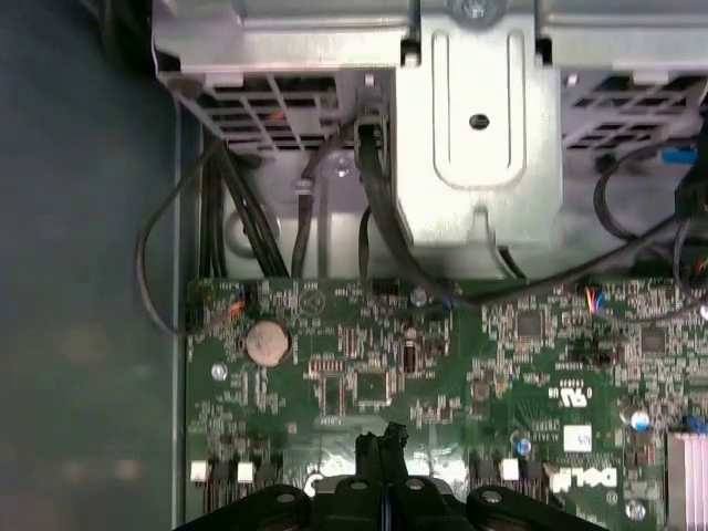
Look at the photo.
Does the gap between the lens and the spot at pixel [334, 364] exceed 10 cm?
yes
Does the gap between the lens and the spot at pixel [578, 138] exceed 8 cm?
yes
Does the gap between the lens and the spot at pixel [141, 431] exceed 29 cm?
no
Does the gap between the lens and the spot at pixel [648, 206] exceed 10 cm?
yes
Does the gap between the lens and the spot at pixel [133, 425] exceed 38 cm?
no
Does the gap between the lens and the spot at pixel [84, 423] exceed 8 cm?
yes
